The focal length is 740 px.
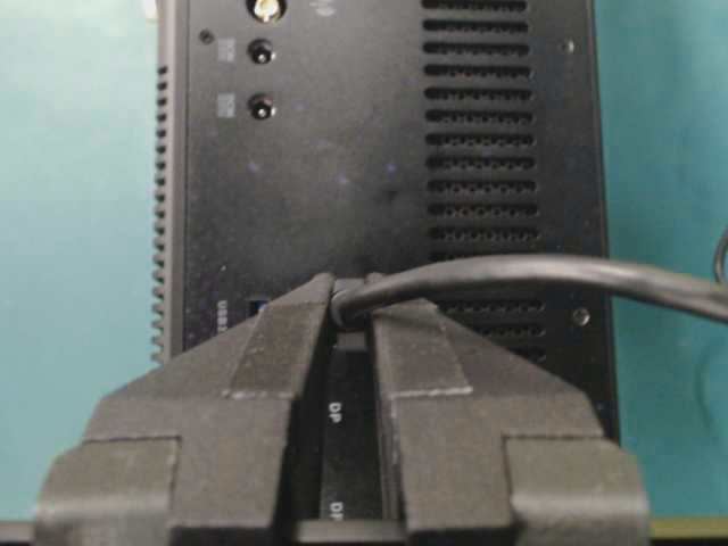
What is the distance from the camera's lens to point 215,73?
0.610 feet

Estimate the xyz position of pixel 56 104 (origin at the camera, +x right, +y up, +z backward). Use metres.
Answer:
(-0.146, 0.088, -0.358)

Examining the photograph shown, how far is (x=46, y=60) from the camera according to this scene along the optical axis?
1.177 feet

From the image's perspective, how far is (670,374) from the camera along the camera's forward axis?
0.387 meters

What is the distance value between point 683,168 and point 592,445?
35.6 cm

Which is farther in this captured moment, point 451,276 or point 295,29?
point 295,29

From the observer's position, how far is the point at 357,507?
0.607 ft

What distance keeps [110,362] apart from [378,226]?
8.32 inches

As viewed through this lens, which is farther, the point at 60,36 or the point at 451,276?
the point at 60,36

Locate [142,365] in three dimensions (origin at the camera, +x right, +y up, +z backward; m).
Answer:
(-0.102, -0.038, -0.351)

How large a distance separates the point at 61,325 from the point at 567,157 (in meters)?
0.258

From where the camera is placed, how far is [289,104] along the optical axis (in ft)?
0.615

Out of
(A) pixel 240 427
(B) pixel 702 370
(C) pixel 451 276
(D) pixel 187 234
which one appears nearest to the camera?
(A) pixel 240 427

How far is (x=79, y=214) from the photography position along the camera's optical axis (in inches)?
14.01

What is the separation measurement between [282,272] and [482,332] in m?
0.054

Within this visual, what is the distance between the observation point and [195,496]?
0.076 m

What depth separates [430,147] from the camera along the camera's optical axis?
7.51 inches

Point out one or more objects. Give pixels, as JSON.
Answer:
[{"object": "cable", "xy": [546, 275]}]
